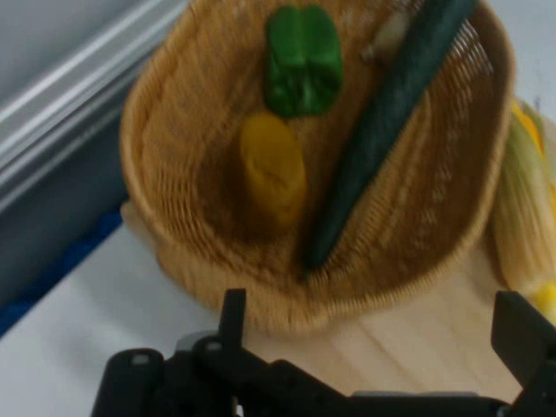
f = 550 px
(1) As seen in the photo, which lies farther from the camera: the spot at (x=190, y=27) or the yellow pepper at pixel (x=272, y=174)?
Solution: The spot at (x=190, y=27).
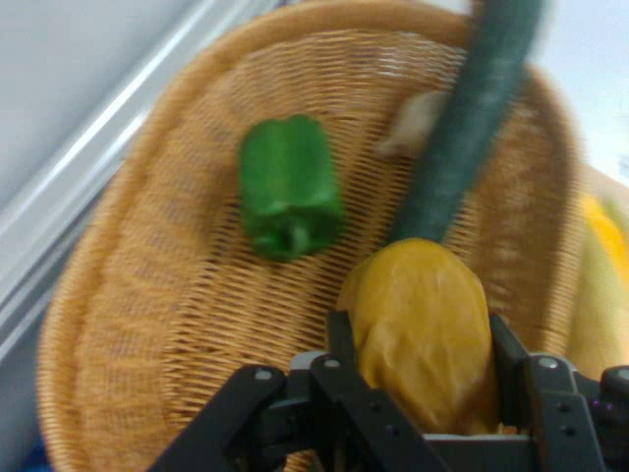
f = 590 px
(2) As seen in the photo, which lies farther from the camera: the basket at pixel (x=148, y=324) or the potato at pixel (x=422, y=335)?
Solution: The basket.
